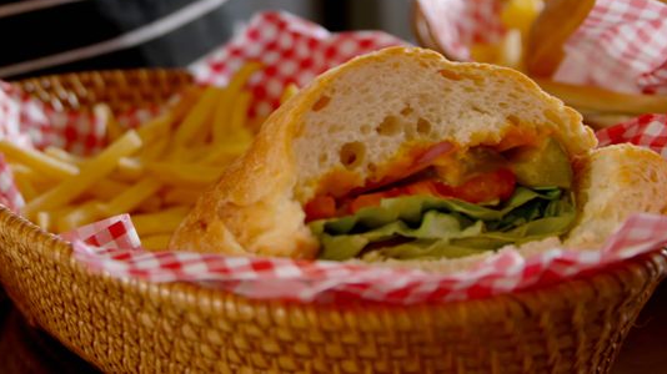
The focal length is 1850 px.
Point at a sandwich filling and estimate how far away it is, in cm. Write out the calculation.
Pixel: (450, 203)
Opposite edges: (311, 227), (571, 185)
Span in the image = sqrt((571 - 311)^2 + (227 - 185)^2) = 263 px
Physical span: about 8.6 cm
Distance = focal length * physical span / span in the image = 1850 * 8.6 / 263 = 60.5 cm
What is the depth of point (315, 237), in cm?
58.7
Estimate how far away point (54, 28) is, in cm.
90.6
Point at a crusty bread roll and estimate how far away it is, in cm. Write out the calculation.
Pixel: (394, 134)
Opposite edges: (200, 198), (661, 157)
Span in the image = sqrt((661 - 200)^2 + (198 - 157)^2) = 463 px
Physical span: about 15.3 cm
Distance = focal length * physical span / span in the image = 1850 * 15.3 / 463 = 61.1 cm
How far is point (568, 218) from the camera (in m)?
0.60
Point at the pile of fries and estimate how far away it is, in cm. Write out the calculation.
Pixel: (139, 163)
Opposite edges: (25, 208), (290, 90)
Span in the image = sqrt((290 - 25)^2 + (208 - 90)^2) = 290 px
Physical span: about 11.3 cm
Distance = focal length * physical span / span in the image = 1850 * 11.3 / 290 = 72.1 cm
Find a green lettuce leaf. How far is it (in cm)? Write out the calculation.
Pixel: (445, 226)
Opposite edges: (319, 237), (575, 210)
Span in the image = sqrt((575 - 319)^2 + (237 - 210)^2) = 257 px
Physical span: about 8.3 cm
Distance = focal length * physical span / span in the image = 1850 * 8.3 / 257 = 59.7 cm
